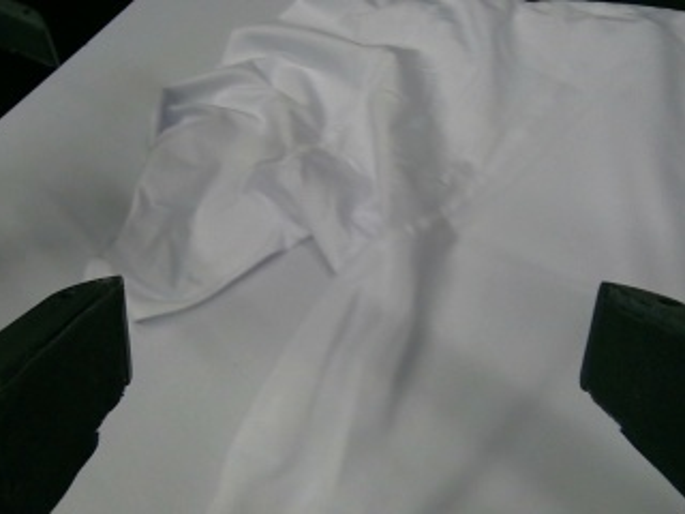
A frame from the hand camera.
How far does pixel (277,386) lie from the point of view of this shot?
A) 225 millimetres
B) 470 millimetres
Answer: A)
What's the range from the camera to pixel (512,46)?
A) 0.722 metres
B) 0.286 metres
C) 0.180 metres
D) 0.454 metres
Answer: B)
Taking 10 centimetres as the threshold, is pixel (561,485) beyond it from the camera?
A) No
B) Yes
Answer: B)
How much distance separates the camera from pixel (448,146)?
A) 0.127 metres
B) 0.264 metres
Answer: B)
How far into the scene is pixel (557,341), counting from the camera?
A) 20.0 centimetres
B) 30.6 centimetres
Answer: A)
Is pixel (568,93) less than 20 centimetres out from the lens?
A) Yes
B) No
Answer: B)
